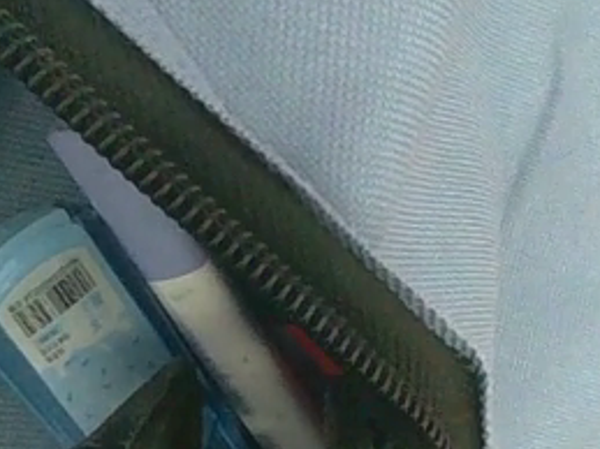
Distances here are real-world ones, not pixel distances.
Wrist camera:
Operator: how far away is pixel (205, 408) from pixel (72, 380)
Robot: 0.022 m
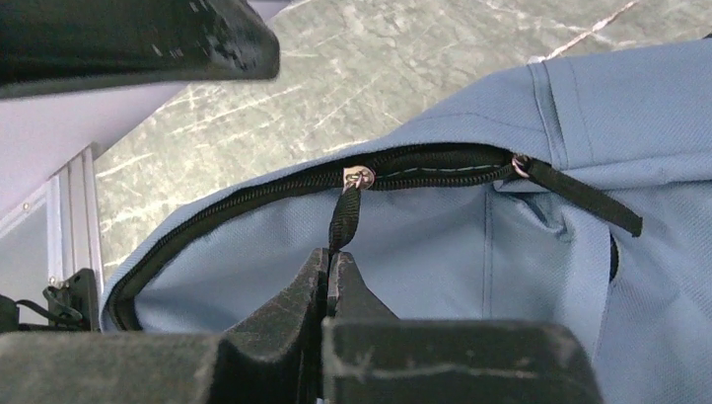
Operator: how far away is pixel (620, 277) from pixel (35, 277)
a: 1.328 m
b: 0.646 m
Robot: b
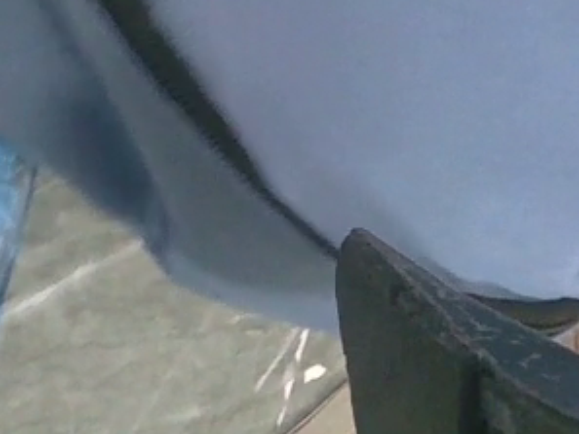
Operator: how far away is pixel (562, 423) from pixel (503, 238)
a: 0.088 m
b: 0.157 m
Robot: b
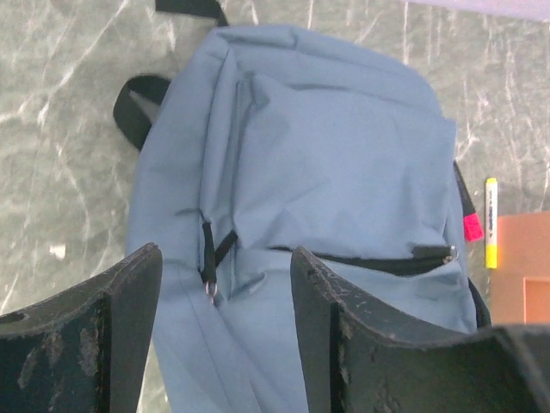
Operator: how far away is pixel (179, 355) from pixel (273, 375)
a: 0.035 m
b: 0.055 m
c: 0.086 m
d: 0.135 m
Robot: c
